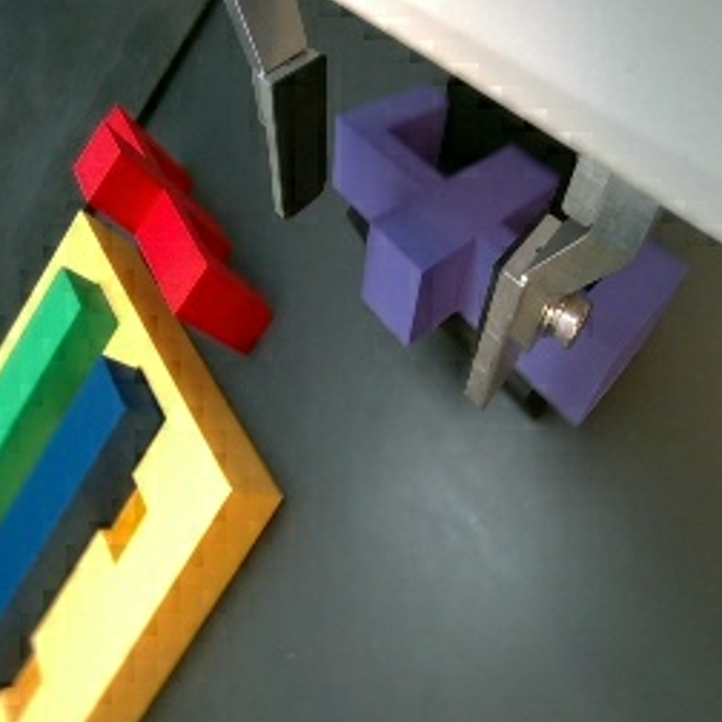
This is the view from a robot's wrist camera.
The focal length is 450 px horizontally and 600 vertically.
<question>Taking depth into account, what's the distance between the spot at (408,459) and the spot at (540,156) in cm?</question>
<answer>13.8 centimetres.</answer>
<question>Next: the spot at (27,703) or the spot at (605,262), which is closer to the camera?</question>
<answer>The spot at (605,262).</answer>
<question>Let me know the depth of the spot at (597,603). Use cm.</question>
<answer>20.6 centimetres.</answer>
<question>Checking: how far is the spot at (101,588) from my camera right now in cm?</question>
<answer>25.8 centimetres.</answer>
